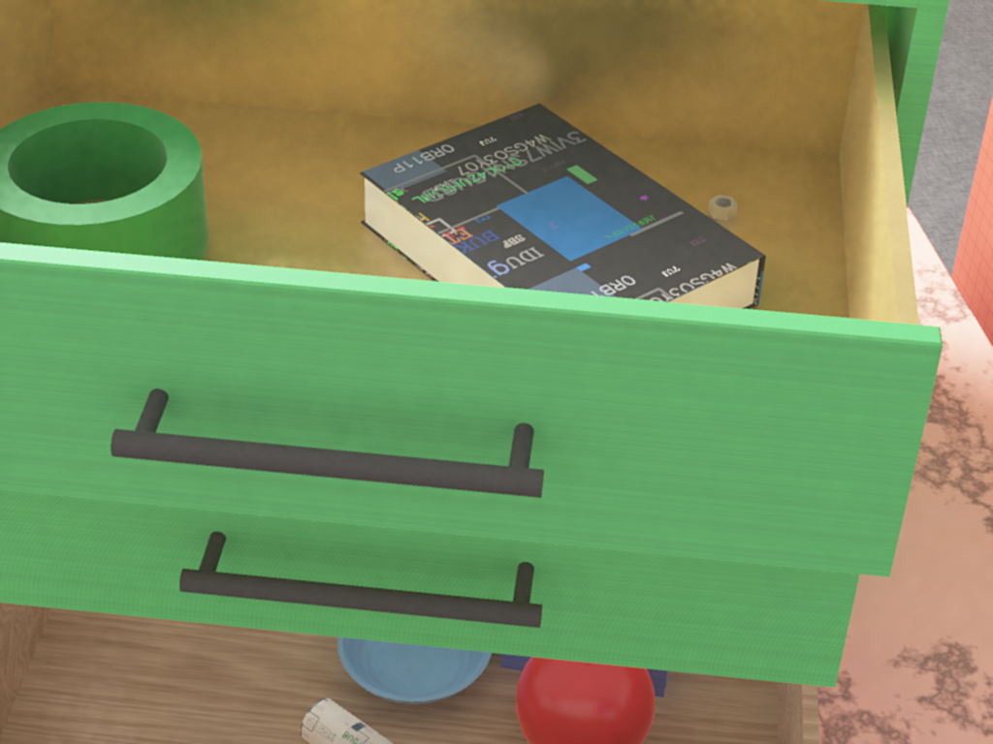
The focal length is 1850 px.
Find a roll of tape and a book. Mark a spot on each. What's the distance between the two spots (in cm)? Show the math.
Roll of tape: at (103, 170), depth ≈ 94.4 cm
Book: at (554, 219), depth ≈ 89.9 cm
Gap across the image ≈ 23.0 cm
Depth gap = 94.4 − 89.9 = 4.5 cm
Distance = √(gap across the image² + depth gap²) = √(23.0² + 4.5²) = 23.4 cm
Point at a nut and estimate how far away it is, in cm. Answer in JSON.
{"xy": [722, 207], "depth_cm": 95.3}
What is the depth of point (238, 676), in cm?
107.5
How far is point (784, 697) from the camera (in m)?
1.04
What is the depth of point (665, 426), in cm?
72.3
